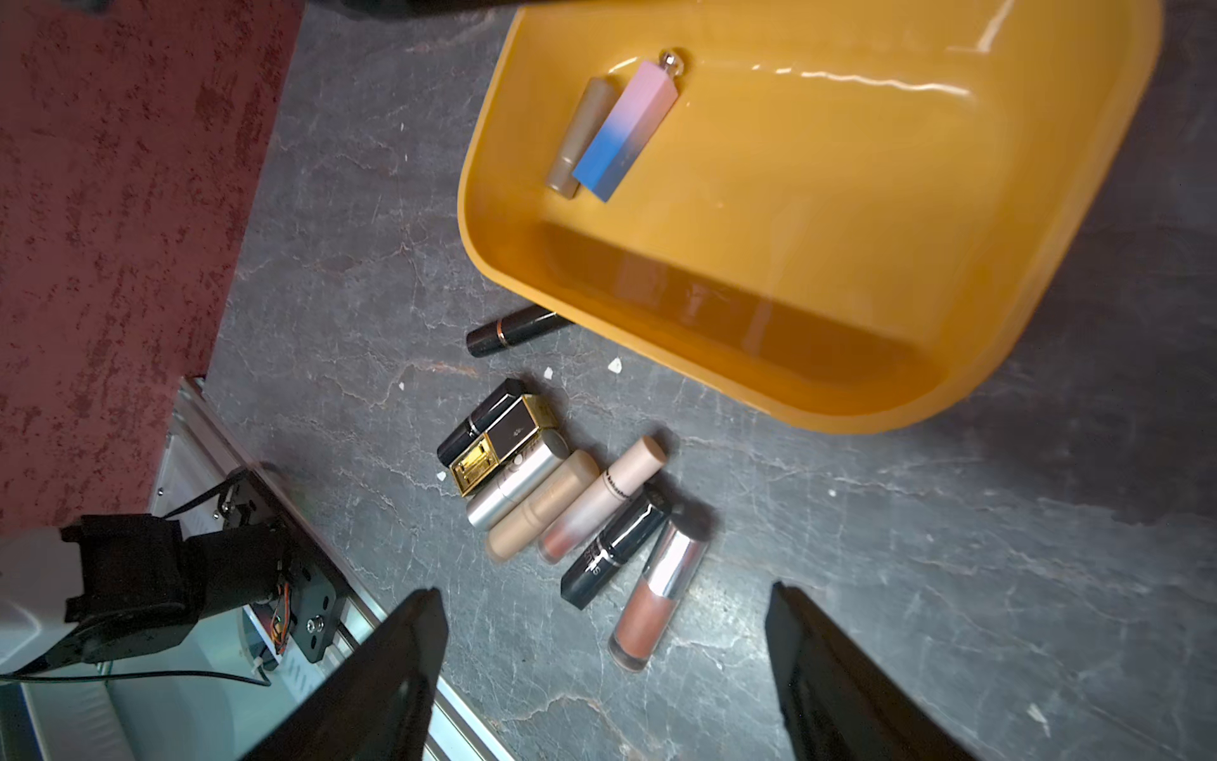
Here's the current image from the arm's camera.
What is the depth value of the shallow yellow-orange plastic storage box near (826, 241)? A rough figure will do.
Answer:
It's about 204 mm away.
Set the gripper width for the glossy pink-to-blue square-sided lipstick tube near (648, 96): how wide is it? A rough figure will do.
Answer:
Maybe 26 mm.
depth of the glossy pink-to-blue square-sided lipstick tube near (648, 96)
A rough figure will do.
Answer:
Somewhere near 234 mm.
